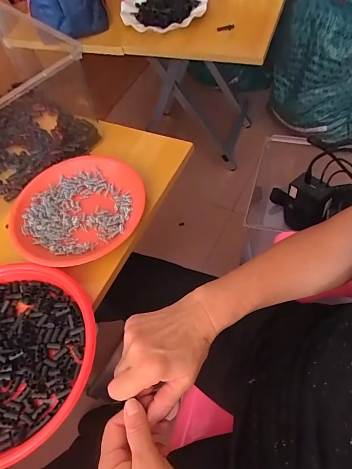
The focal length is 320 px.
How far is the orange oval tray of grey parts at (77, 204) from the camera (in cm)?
48.5
